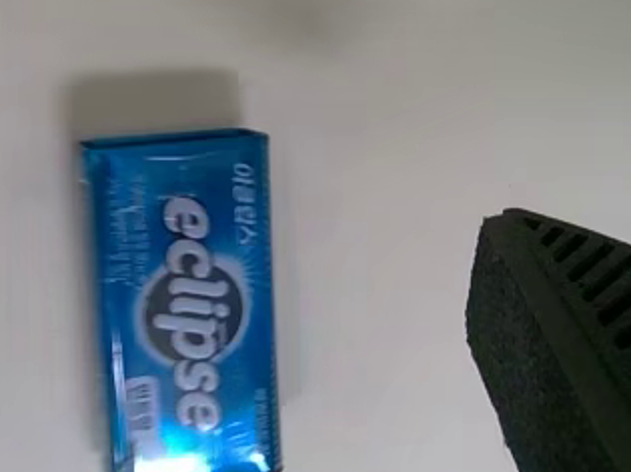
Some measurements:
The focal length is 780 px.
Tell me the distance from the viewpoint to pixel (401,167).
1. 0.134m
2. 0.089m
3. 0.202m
3
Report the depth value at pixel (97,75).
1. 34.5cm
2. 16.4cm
2
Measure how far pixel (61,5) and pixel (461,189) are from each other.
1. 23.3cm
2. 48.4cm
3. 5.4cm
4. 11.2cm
4
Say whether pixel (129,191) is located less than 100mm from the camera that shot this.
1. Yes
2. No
2
